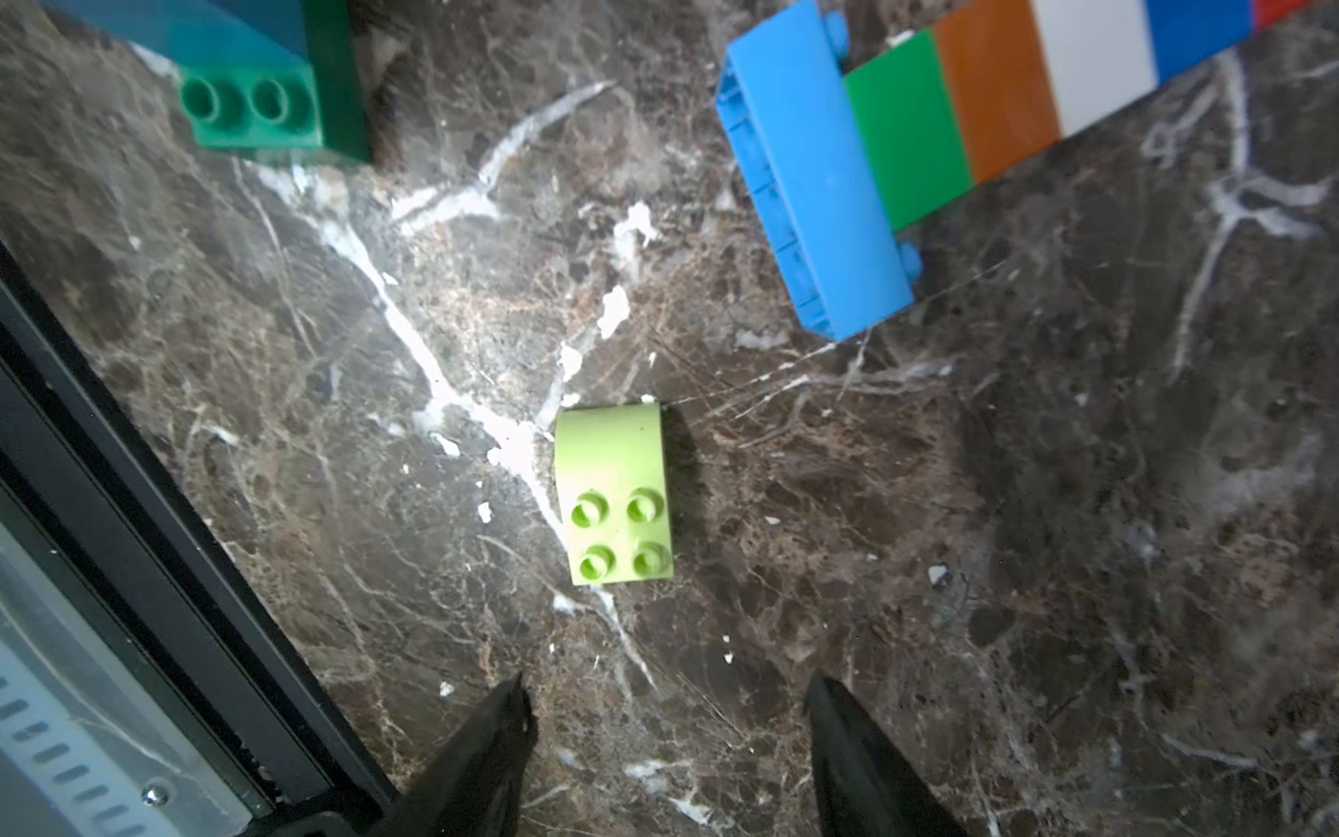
<question>How wide does the pale green brick measure? Roughly is fine. Use a full sentence.</question>
<answer>The pale green brick measures 0.03 m across.</answer>
